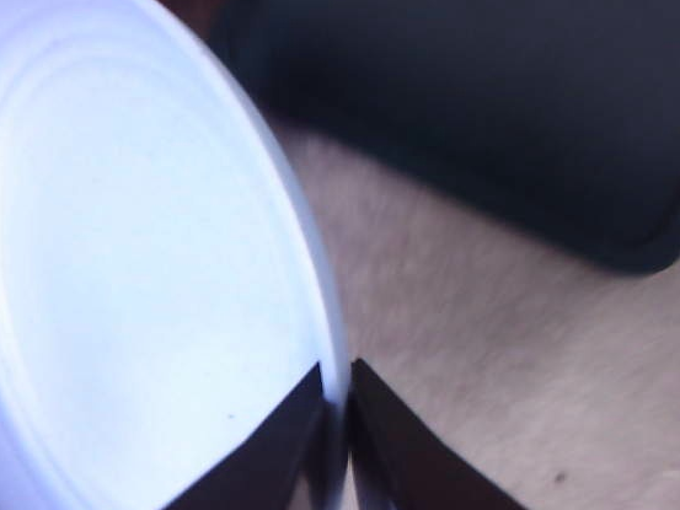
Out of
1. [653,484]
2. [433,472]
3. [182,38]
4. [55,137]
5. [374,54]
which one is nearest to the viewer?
[433,472]

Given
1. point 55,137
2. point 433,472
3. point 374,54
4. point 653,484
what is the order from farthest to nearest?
point 374,54, point 653,484, point 55,137, point 433,472

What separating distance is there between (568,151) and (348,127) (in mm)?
112

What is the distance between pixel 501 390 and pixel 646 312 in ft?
0.248

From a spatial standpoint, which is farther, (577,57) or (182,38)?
(577,57)

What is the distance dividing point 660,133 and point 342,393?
0.763 ft

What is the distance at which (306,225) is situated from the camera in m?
0.100

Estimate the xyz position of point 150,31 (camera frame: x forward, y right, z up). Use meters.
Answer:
(0.132, -0.045, 0.054)

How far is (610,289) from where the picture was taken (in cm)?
26.3

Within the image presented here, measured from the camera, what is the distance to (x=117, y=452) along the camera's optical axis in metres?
0.186

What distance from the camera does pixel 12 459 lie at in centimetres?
21.0

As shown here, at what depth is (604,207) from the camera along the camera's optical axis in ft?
0.865

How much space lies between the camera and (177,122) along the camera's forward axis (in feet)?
0.455

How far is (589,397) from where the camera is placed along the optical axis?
10.33 inches

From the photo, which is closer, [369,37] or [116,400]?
[116,400]

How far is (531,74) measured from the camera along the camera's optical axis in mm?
276

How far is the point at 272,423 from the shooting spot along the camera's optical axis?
0.091 metres

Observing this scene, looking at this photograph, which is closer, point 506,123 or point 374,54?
point 506,123

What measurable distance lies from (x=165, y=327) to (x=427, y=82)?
0.642 ft

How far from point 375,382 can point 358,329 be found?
7.32 inches

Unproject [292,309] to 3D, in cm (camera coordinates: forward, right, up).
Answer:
(13.2, -1.1, -1.3)

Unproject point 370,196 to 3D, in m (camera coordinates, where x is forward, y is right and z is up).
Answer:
(0.296, 0.016, 0.032)

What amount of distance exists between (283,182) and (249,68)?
24.2 cm
